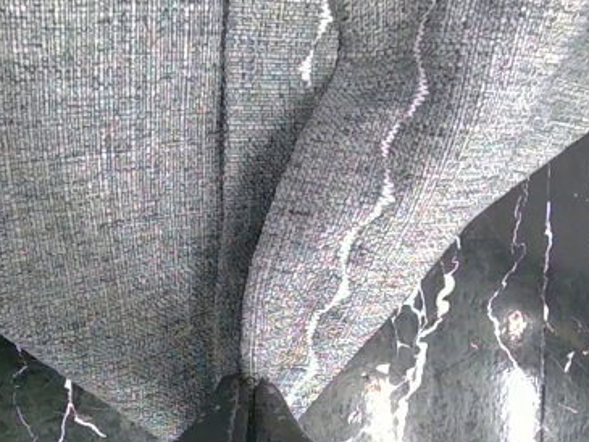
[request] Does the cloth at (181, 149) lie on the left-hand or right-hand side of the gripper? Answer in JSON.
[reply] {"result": "left"}
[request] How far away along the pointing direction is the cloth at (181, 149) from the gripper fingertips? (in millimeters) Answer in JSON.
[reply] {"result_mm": 32}
